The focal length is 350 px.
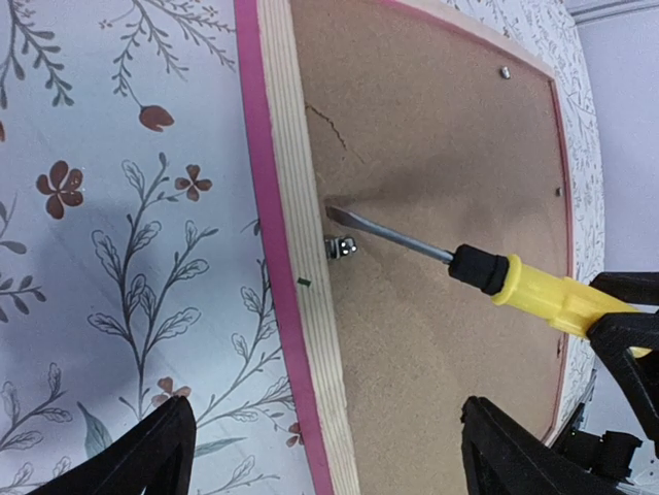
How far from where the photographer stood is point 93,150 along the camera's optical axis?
0.304 ft

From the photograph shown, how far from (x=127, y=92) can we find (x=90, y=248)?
0.173 ft

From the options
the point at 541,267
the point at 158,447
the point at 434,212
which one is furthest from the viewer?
the point at 541,267

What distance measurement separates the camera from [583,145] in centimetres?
39.7

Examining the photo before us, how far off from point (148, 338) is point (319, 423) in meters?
0.07

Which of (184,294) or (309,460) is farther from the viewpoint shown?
(309,460)

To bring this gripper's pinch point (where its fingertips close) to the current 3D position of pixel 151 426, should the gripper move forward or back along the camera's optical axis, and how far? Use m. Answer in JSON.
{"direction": "back", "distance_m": 0.022}

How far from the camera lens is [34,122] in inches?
3.14

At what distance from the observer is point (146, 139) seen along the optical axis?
0.10 m

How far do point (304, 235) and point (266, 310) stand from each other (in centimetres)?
3.5

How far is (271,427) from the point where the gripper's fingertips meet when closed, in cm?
5.3

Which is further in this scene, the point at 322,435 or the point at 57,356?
the point at 322,435

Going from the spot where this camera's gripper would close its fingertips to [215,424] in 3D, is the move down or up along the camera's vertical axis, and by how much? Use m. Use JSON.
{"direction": "down", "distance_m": 0.018}

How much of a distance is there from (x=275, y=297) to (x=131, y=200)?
62mm

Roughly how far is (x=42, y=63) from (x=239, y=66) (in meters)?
0.07

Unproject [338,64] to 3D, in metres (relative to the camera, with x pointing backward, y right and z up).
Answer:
(-0.129, 0.005, 0.072)

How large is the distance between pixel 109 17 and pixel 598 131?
2.360 ft

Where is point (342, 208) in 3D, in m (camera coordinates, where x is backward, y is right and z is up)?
(-0.133, 0.006, 0.013)

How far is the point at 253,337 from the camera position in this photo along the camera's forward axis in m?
0.13

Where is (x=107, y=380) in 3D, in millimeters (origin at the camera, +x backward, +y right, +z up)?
(-96, -74, -46)

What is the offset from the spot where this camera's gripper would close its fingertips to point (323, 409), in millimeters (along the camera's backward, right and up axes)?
(-31, -1, -12)

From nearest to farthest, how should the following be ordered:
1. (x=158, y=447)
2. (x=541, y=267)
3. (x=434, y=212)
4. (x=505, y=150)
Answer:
(x=158, y=447) → (x=434, y=212) → (x=505, y=150) → (x=541, y=267)

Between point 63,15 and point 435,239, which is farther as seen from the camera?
point 435,239

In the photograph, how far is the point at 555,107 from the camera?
0.29 m

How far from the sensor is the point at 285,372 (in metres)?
0.14

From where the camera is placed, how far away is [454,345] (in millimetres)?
183

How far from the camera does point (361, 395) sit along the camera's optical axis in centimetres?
14.5
